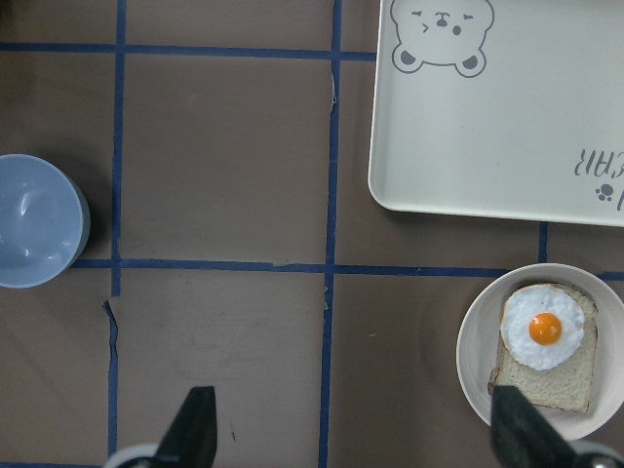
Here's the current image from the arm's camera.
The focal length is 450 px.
From the hand's current position, the plate at (x=478, y=340) is to the right.
Measured sideways from the fingers, the position of the bread is ten inches right.
The distance separating the egg-topped slice at (x=542, y=322) from the fingertips is sixteen inches.
In camera coordinates, the plate at (x=478, y=340) has a depth of twenty inches.
